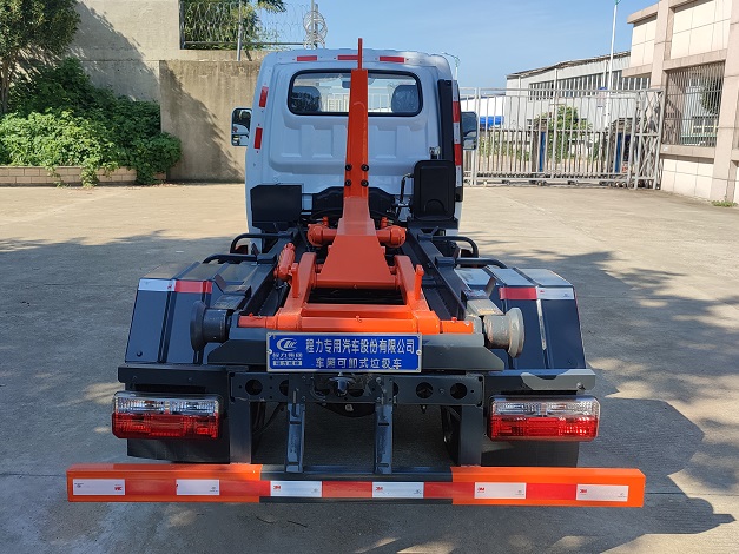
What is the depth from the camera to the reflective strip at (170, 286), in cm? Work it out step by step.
Edge pixels: (138, 284), (212, 287)
True span across the view ≈ 30.4 cm
Span in pixels = √((212 - 138)² + (287 - 284)²) = 74 px
Focal length ≈ 530 px
Depth = focal length × true span / span in pixels = 530 × 30.4 / 74 = 217.7 cm
